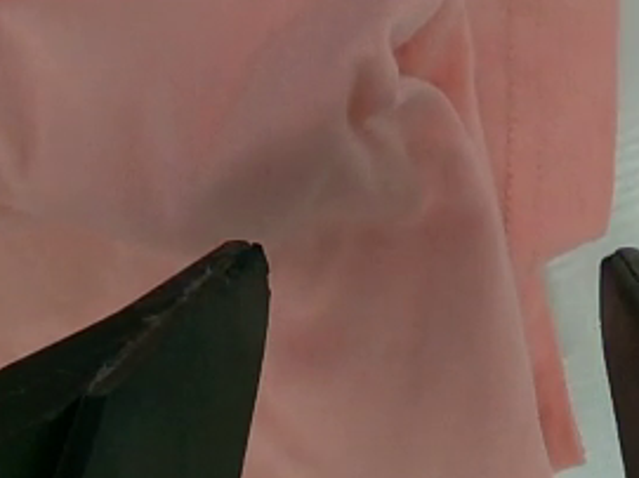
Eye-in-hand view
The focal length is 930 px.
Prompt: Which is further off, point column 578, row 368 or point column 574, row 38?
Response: point column 578, row 368

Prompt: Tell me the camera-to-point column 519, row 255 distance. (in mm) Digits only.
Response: 217

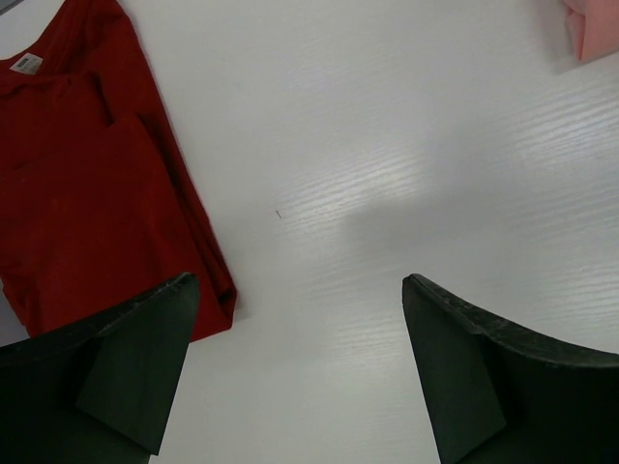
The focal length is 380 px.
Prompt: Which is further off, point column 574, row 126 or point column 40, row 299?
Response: point column 40, row 299

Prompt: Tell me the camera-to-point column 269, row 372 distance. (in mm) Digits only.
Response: 315

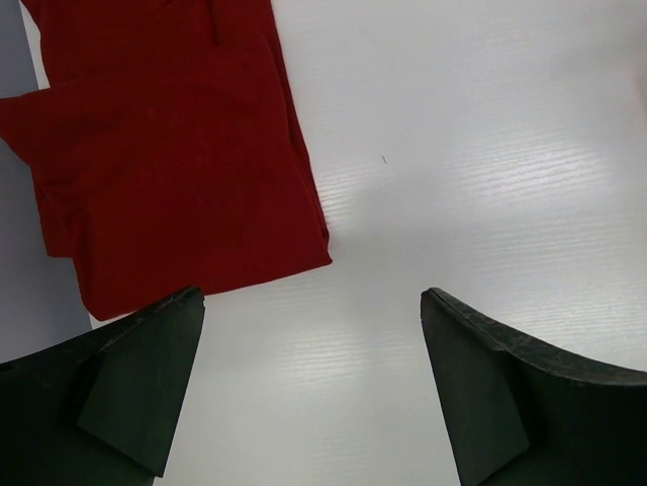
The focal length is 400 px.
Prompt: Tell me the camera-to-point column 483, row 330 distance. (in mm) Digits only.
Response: 98

